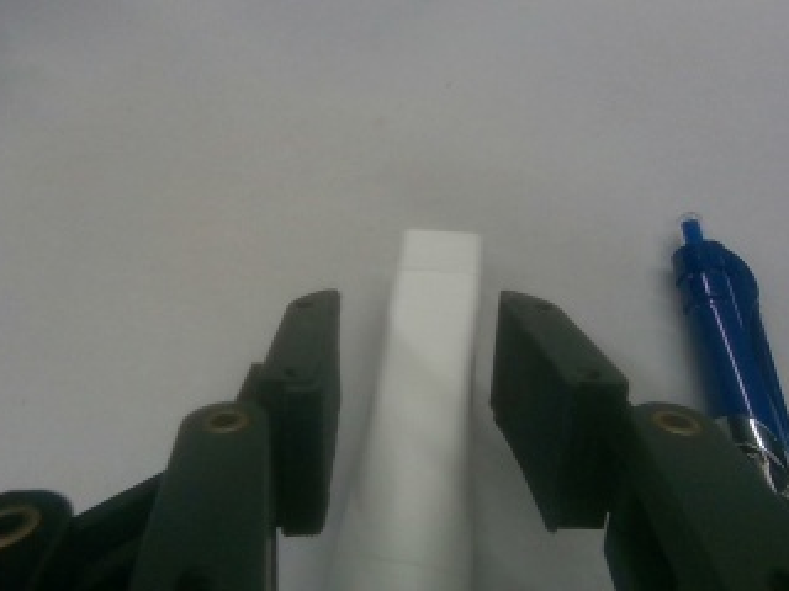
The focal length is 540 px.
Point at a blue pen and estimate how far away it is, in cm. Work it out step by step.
Location: (731, 333)
Edges: (698, 364), (768, 346)
Apparent span = √((768 - 698)² + (364 - 346)²) = 72 px
Real span ≈ 1.5 cm
Depth = focal length × real span / apparent span = 540 × 1.5 / 72 = 11.2 cm
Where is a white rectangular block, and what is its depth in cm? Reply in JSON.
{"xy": [427, 370], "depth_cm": 9.0}
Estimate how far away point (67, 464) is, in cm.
12.6
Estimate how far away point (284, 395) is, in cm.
7.0
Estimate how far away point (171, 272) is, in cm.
15.4
